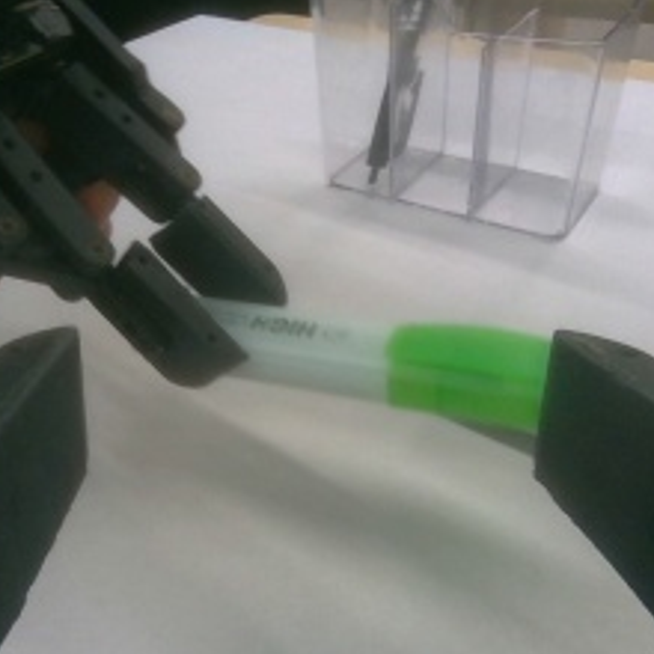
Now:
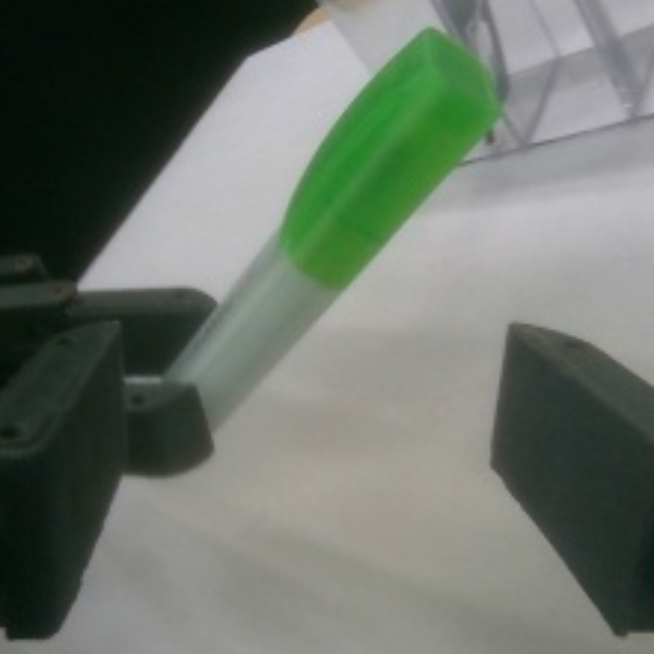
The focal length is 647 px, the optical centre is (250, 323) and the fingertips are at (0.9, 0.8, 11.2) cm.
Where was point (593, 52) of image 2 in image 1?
[467, 161]
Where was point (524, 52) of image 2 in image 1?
[423, 136]
